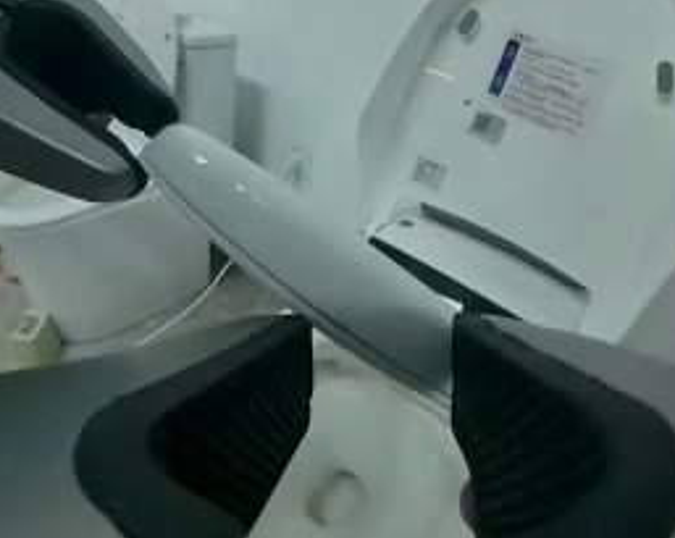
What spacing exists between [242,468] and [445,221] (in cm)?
56.9

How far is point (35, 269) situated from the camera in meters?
0.774

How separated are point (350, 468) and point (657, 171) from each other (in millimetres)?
621

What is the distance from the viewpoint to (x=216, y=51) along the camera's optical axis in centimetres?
72.0

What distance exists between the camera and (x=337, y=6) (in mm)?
642

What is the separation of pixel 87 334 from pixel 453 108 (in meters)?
0.975

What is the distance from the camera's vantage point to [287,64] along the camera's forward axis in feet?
2.610

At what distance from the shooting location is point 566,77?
40.2 centimetres

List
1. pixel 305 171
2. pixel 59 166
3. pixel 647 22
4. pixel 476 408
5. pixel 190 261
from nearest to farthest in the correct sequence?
1. pixel 476 408
2. pixel 59 166
3. pixel 647 22
4. pixel 305 171
5. pixel 190 261

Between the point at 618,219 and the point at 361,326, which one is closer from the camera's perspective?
the point at 361,326

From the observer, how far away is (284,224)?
11.3 centimetres

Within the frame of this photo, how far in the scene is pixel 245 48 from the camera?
86.3cm

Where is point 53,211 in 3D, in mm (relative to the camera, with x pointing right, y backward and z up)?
(-569, -723, 80)

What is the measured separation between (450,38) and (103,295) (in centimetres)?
91.4

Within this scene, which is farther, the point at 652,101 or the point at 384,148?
the point at 384,148

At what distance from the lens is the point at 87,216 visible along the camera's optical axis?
0.750m

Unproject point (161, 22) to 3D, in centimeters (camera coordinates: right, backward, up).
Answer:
(-38.0, -67.6, 47.7)

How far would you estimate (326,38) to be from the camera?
0.694 m

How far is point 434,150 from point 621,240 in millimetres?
277

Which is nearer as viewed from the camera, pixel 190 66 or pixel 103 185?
pixel 103 185

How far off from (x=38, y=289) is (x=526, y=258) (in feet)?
3.213

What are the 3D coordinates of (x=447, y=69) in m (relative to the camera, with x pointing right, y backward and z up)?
(0.155, -0.488, 0.273)

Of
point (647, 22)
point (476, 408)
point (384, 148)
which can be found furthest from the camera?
point (384, 148)
